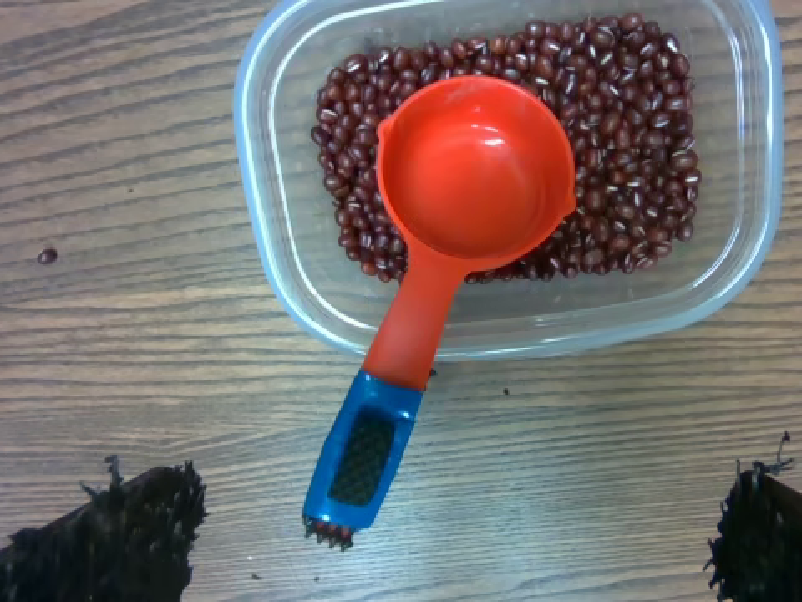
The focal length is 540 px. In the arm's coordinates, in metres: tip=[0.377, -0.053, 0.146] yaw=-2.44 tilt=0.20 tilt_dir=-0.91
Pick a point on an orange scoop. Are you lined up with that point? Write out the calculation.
Orange scoop: at (477, 164)
Going straight down, the gripper lands at: (465, 354)
Error right in the picture ≈ 0.003 m
Error up in the picture ≈ 0.058 m
Picture right, in the arm's axes = (cos(yaw), sin(yaw)) = (cos(-2.44), sin(-2.44)) = (-0.764, -0.645)
Picture up, in the arm's axes = (-sin(yaw), cos(yaw)) = (0.645, -0.764)
Move = error right × picture right + error up × picture up = 0.003 × (-0.764, -0.645) + 0.058 × (0.645, -0.764) = (0.035, -0.046) m
Target = tip + move = (0.377, -0.053) + (0.035, -0.046) = (0.412, -0.099) m
Distance to move = √(0.035² + (-0.046)²) = 0.058 m
Lined up (within 0.02 m)? 0.058 ≥ 0.02, so no
